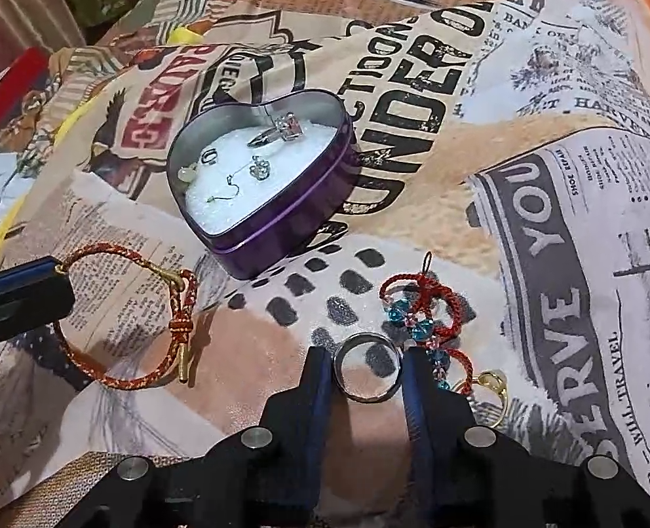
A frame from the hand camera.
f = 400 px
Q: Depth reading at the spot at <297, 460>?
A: It's 0.076 m away.
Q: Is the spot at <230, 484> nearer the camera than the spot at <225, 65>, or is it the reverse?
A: It's the spot at <230, 484>.
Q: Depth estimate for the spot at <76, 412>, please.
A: Close to 0.135 m.
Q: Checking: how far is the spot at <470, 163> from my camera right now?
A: Close to 0.175 m.
